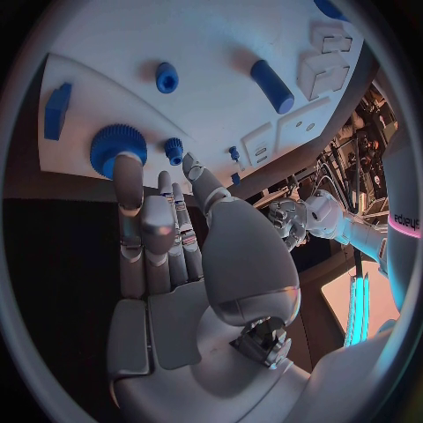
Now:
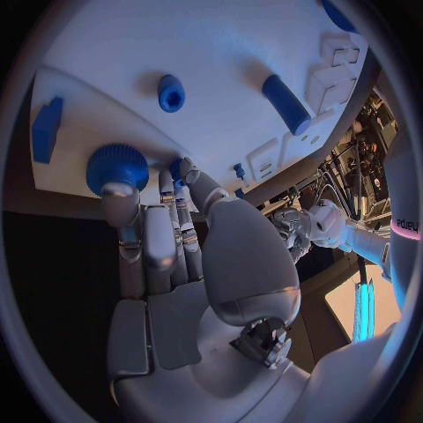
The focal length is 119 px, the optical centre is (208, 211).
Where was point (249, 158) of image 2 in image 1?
[244, 141]
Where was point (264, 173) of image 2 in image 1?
[260, 157]
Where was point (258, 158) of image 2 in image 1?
[253, 141]
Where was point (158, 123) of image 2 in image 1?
[156, 104]
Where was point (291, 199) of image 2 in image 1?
[290, 190]
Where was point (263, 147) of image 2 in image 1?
[256, 131]
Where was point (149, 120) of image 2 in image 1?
[148, 101]
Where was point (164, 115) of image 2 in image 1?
[161, 96]
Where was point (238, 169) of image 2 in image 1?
[233, 152]
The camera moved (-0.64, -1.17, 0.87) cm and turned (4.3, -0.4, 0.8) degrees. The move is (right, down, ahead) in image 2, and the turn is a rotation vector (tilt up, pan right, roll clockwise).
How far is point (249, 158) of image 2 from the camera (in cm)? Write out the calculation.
Match in image 1: (244, 141)
Lens distortion: too large to triangulate
Depth ~ 16.7 cm
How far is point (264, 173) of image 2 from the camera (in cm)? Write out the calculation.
Match in image 1: (260, 157)
Lens distortion: too large to triangulate
Depth ~ 22.7 cm
